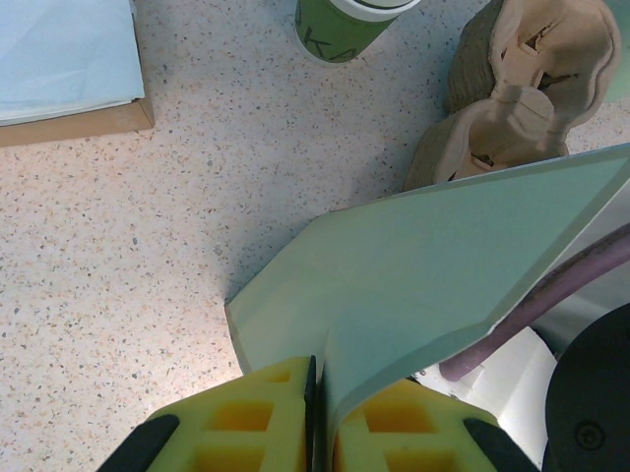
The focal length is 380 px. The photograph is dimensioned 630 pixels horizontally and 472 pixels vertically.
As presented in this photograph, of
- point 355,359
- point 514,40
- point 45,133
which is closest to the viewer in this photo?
point 355,359

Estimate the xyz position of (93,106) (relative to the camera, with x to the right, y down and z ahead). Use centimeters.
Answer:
(-14.0, -8.1, 24.0)

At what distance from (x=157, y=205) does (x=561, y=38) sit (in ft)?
1.16

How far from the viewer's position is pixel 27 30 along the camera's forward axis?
0.23m

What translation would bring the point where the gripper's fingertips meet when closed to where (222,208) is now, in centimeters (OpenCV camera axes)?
(-7.7, -5.6, 22.3)

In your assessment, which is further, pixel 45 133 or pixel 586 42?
pixel 586 42

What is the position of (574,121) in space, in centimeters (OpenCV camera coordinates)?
(19.6, -8.6, 28.6)

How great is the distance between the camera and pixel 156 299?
0.30 metres

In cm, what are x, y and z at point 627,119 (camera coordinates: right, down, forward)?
(35.0, -13.0, 42.5)

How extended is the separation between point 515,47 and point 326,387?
13.69 inches

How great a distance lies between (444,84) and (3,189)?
0.38 meters

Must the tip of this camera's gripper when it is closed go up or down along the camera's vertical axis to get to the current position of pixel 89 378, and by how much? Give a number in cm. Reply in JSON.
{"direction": "down", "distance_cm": 7.5}

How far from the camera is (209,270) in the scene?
312mm

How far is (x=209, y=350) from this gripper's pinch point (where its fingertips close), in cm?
24.2

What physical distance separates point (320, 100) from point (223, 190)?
0.12m

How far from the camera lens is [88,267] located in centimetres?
29.0

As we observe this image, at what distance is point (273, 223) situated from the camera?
12.83 inches

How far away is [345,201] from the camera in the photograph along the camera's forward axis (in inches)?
13.47

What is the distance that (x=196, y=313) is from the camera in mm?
309

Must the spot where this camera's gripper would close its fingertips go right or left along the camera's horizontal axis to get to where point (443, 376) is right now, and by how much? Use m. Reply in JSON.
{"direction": "right", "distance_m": 0.050}

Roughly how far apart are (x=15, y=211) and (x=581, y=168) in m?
0.34

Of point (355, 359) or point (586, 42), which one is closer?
point (355, 359)

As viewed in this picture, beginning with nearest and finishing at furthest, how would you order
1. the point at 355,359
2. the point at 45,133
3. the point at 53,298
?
the point at 355,359
the point at 45,133
the point at 53,298

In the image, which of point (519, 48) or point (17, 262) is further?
point (519, 48)

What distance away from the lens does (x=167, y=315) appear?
30.4cm

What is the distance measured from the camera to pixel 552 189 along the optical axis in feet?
0.27

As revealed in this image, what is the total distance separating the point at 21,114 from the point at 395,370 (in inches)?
10.69
